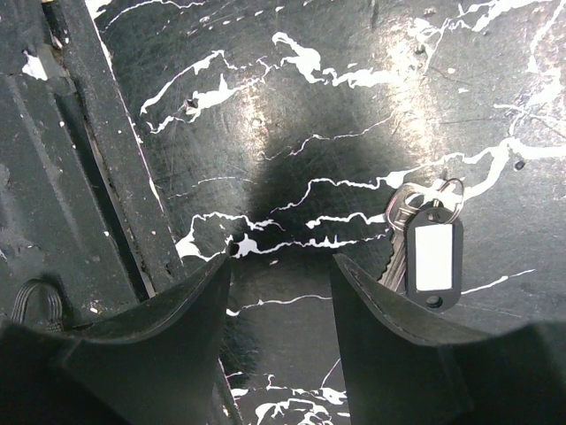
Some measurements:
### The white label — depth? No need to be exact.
Approx. 5 in.

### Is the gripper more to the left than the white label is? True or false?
True.

